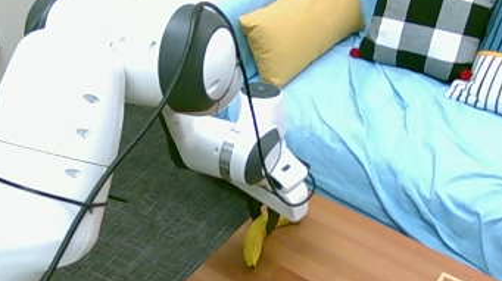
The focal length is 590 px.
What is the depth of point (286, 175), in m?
1.074
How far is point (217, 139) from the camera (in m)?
0.963
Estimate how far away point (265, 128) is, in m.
0.971
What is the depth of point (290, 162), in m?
1.092
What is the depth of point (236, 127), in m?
0.979
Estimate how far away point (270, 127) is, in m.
0.981
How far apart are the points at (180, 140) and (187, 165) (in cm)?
6.1
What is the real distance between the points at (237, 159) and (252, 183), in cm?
4.9
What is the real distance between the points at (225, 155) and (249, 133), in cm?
5.3
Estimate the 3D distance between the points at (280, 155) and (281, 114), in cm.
7.2
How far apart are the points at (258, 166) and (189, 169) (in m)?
0.128
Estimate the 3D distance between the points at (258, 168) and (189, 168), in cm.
12.5
